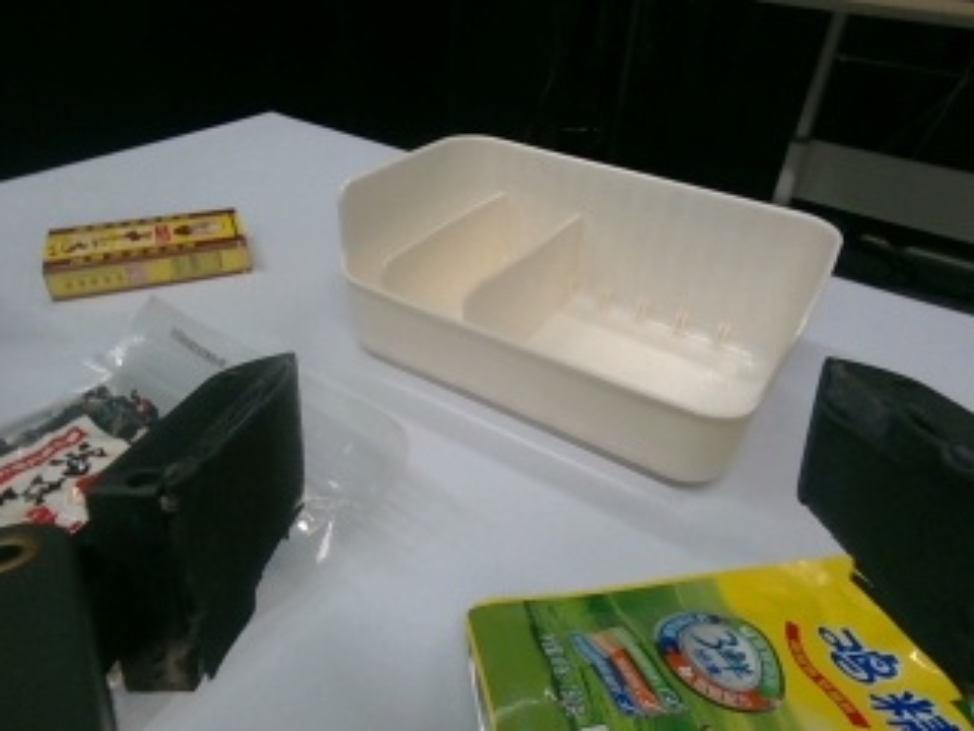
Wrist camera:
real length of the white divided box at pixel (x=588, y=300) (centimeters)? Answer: It's about 25.8cm long.
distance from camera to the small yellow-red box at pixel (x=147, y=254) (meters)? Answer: Looks like 0.419m.
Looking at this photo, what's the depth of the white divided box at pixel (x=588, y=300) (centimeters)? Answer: Looks like 42.2cm.
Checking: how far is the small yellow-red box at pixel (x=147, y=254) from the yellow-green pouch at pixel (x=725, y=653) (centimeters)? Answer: Looks like 39.3cm.
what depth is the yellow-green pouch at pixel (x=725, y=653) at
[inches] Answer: It's about 8.5in away.
